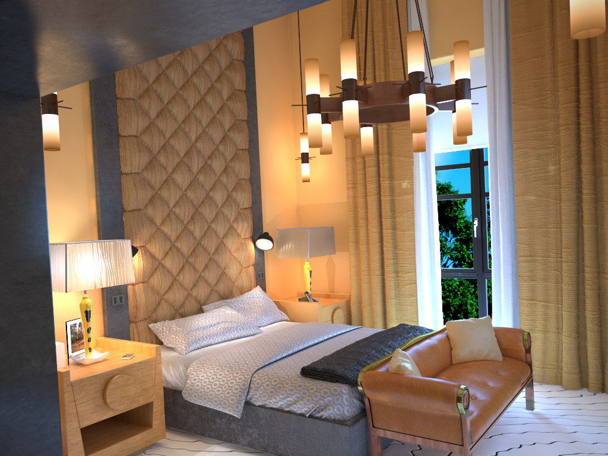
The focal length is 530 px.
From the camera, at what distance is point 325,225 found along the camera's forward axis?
5.90m

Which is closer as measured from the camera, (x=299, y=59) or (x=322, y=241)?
(x=322, y=241)

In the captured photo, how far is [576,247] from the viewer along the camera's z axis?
4271mm

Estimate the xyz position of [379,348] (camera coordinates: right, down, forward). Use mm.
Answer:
(512, 748, 3586)

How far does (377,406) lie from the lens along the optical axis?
302cm

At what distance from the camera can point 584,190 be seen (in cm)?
420

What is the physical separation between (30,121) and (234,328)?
246 centimetres

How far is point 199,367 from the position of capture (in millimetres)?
3659

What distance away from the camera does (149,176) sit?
4.29 m

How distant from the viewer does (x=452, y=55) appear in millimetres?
4984

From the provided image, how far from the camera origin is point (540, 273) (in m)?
4.50

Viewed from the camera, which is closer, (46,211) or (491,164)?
(46,211)

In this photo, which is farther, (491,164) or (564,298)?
(491,164)

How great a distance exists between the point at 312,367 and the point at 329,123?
1.61 metres

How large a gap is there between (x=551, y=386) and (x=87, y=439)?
3.64 m

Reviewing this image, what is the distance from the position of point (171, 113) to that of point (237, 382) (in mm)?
2401

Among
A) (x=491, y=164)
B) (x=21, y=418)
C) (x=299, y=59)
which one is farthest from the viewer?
(x=299, y=59)

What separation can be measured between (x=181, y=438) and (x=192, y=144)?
8.10 ft

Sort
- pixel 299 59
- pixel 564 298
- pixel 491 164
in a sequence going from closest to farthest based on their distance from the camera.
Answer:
pixel 564 298 < pixel 491 164 < pixel 299 59

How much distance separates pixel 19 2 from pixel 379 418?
2599 millimetres

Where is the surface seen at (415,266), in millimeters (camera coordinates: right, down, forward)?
(1095, 272, 5151)

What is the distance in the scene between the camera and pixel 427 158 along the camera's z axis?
5.07 m

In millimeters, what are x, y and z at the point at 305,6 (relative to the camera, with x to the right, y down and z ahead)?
(4, -669, 1516)
